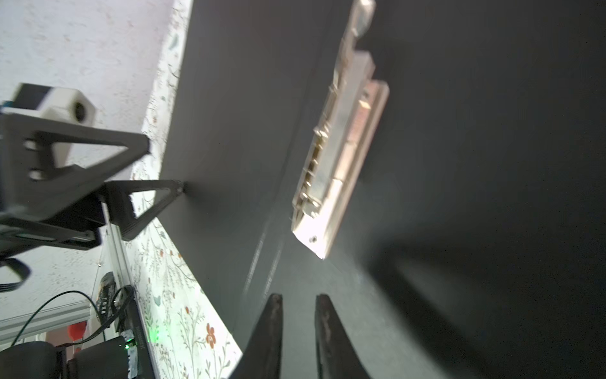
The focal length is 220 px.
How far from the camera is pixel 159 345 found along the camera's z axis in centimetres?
27.9

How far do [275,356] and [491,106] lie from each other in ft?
0.39

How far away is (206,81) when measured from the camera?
24.1 centimetres

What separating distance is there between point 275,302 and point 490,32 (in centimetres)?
13.8

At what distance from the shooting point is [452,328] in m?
0.09

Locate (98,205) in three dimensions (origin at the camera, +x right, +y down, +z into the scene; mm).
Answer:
(-217, 16, 224)

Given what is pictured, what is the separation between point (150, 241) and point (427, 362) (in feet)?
1.18

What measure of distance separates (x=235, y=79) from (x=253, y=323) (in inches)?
7.91

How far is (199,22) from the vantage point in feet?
0.87

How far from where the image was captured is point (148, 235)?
326 millimetres

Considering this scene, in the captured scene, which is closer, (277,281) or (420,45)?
(420,45)

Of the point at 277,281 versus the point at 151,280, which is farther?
the point at 151,280

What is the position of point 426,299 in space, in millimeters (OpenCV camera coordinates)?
(56, 47, 100)

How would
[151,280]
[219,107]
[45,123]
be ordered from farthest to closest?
1. [151,280]
2. [219,107]
3. [45,123]

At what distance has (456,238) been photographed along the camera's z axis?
9.4cm

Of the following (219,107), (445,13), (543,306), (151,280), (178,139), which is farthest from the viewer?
(151,280)

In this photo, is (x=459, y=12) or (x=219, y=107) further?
(x=219, y=107)

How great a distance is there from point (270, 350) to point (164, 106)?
1.193ft

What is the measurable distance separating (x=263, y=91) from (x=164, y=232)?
23.3 cm

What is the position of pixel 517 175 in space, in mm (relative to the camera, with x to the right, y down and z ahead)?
(82, -5, 83)

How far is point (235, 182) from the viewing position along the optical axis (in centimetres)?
19.2

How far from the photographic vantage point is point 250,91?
0.608 ft

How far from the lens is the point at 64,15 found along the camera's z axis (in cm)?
31.2
